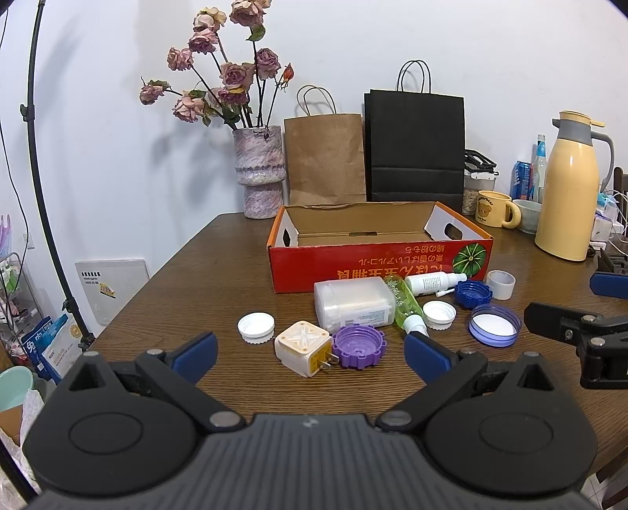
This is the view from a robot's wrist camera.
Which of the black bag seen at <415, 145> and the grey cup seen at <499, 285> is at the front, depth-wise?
The grey cup
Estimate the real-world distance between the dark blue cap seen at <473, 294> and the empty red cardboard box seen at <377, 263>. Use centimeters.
Roughly 14.4 centimeters
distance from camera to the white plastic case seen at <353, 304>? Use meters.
Roughly 0.312 meters
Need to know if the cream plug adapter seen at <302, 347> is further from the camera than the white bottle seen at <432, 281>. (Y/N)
N
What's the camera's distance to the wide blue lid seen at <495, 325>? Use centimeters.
Roughly 30.5 centimeters
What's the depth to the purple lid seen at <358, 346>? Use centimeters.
Roughly 28.1 centimeters
